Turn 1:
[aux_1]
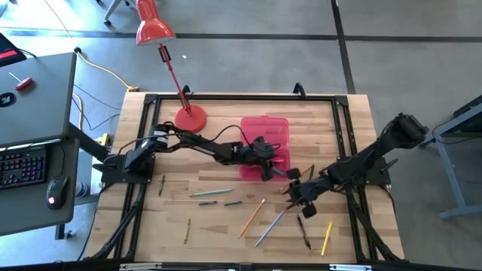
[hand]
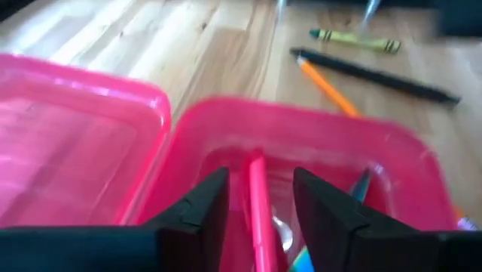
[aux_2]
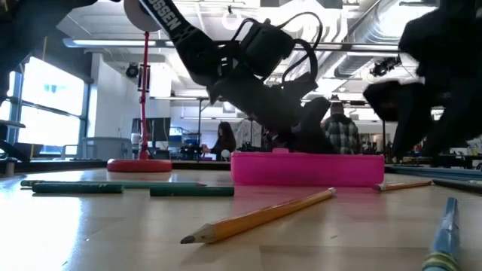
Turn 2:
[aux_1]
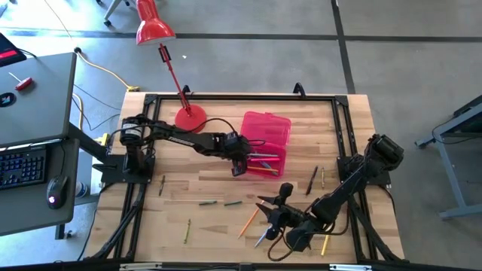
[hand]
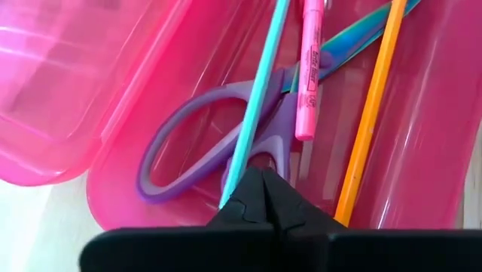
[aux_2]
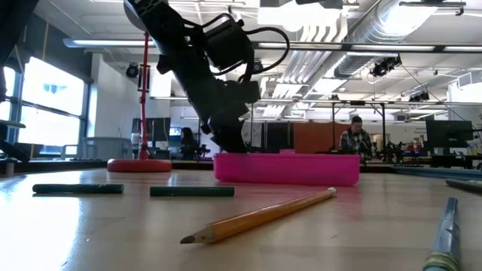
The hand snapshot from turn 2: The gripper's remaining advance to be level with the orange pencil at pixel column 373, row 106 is 2 cm.
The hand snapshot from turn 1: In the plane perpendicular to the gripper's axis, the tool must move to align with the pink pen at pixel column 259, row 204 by 0 cm left and 2 cm down.
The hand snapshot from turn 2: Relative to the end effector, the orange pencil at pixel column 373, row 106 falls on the right.
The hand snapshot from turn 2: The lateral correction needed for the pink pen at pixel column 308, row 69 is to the right.
